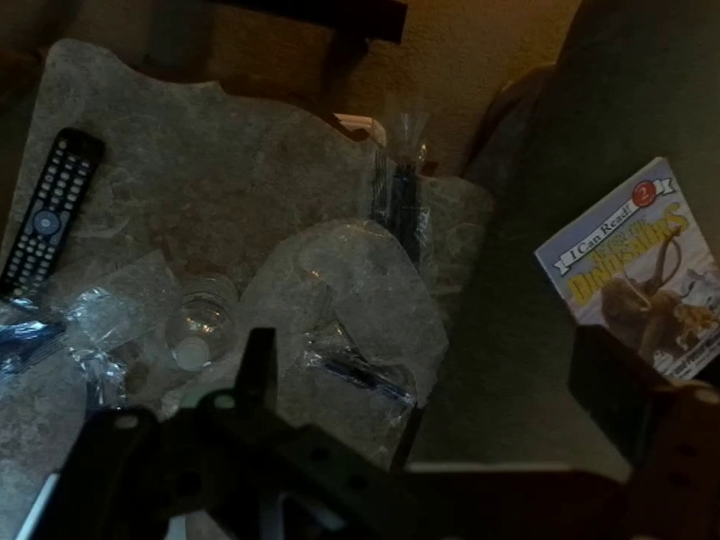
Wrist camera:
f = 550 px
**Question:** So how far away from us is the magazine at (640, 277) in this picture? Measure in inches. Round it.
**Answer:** 22 inches.

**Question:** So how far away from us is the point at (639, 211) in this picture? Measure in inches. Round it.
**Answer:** 22 inches.

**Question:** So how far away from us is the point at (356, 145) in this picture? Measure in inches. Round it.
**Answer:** 25 inches.

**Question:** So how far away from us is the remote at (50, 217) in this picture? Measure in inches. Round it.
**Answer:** 23 inches.

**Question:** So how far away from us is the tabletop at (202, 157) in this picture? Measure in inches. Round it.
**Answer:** 24 inches.

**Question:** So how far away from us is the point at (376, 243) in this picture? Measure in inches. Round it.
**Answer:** 25 inches.

